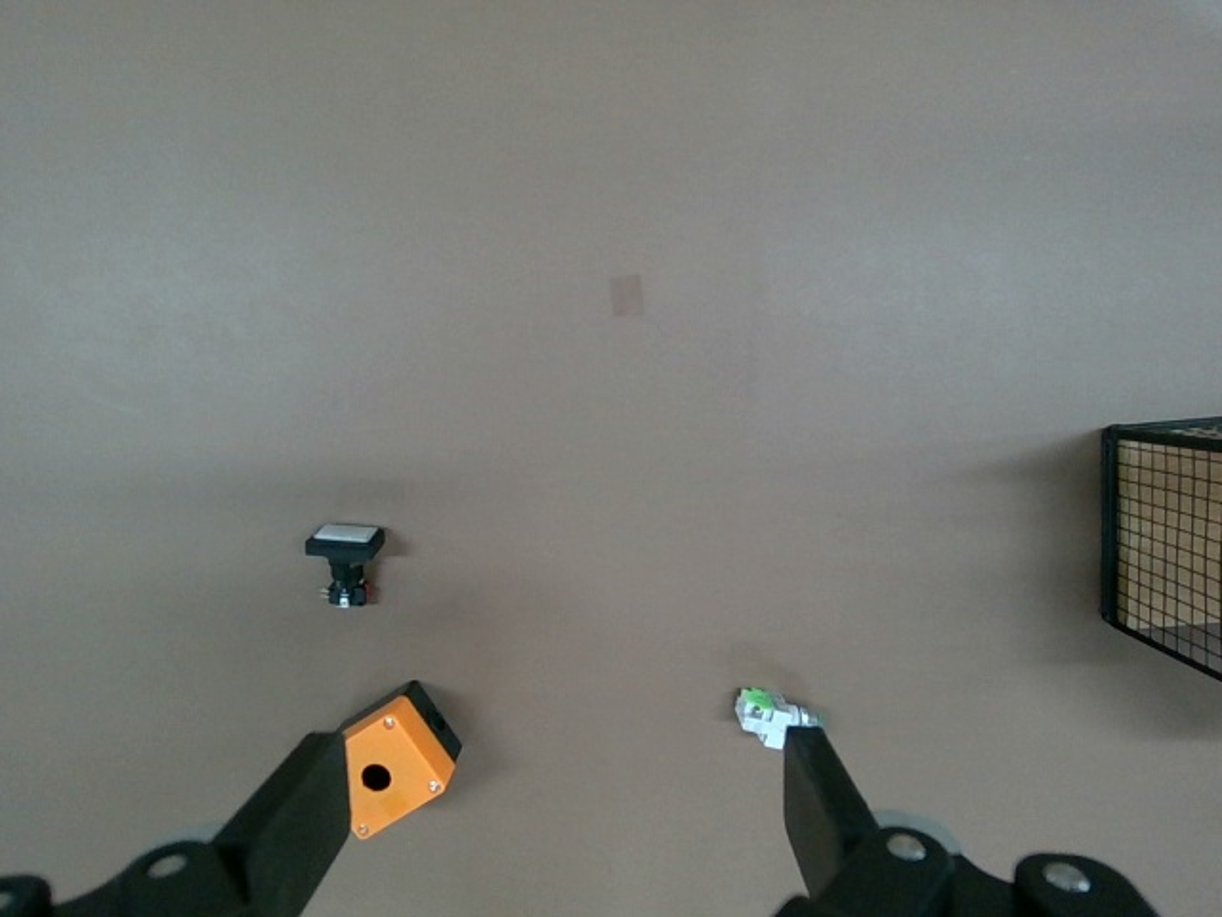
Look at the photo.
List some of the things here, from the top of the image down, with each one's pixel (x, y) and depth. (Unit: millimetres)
black wire mesh basket: [1161, 480], 544 mm
white green plastic part: [760, 711], 565 mm

